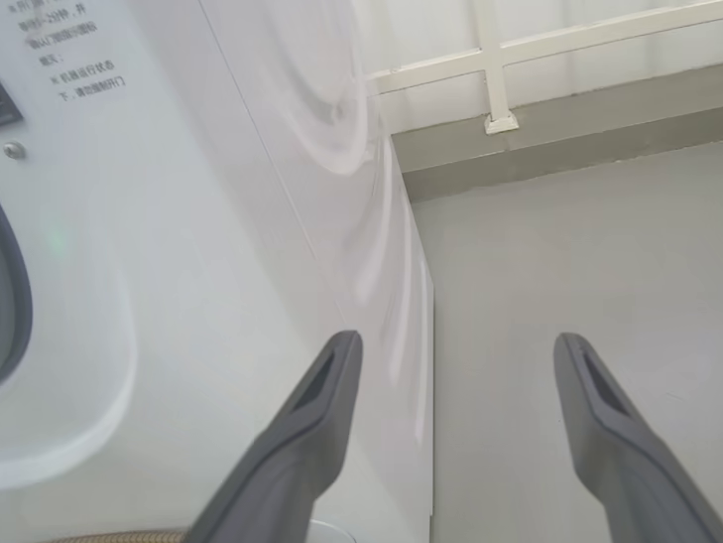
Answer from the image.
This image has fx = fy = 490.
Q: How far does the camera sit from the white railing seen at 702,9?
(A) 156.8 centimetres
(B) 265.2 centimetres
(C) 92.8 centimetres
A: (C) 92.8 centimetres
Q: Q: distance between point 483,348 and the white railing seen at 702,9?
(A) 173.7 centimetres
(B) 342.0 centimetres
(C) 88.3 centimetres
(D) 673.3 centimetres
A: (C) 88.3 centimetres
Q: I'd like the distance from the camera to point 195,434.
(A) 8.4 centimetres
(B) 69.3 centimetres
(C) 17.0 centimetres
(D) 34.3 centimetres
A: (D) 34.3 centimetres
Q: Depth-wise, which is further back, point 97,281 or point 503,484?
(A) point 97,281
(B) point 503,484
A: (B) point 503,484
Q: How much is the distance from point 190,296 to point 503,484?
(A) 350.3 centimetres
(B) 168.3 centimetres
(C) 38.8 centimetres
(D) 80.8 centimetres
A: (C) 38.8 centimetres
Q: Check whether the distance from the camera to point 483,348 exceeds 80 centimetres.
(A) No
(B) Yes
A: (A) No
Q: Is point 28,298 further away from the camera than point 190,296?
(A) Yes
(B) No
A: (A) Yes
